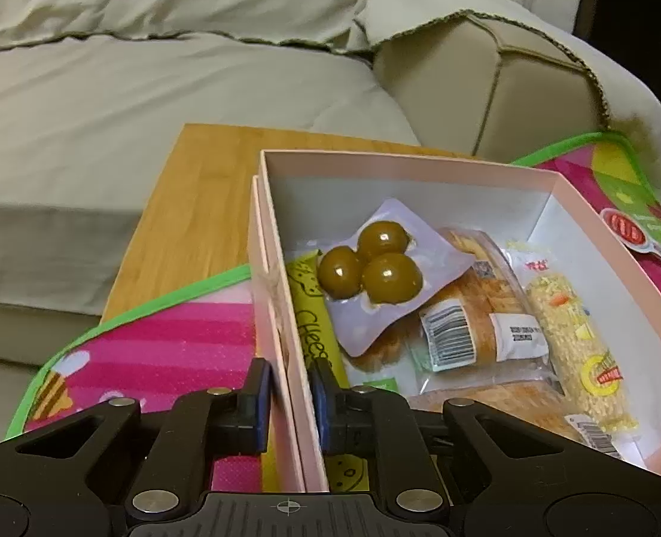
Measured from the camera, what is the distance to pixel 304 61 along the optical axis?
763mm

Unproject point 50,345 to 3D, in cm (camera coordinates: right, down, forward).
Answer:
(-41.2, 11.7, 56.2)

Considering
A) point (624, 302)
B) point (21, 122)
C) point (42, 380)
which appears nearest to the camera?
point (42, 380)

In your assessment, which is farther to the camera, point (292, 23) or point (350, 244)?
point (292, 23)

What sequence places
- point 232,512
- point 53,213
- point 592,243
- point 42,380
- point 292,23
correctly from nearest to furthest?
point 232,512 → point 42,380 → point 592,243 → point 53,213 → point 292,23

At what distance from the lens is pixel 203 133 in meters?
0.375

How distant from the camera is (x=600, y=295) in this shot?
0.720ft

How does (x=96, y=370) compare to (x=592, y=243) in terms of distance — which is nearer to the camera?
(x=96, y=370)

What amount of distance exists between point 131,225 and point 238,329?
0.290 metres

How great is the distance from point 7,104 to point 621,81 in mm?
816

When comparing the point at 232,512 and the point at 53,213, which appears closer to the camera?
the point at 232,512

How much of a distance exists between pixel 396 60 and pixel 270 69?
0.211m

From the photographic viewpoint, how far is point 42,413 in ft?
0.503

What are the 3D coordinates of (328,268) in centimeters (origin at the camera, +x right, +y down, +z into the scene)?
(-0.1, 0.0, 20.9)

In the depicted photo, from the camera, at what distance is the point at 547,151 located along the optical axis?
1.382ft

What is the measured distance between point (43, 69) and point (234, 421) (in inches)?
31.22

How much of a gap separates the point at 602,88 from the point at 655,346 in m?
0.329

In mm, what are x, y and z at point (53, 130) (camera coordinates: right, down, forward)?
(-351, -178, 473)

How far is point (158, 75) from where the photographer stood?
61.1 cm

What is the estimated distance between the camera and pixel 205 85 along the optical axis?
1.987 ft

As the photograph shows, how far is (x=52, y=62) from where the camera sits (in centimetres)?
63.1

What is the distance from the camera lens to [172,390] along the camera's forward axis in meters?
0.177

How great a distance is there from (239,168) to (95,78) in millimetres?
445
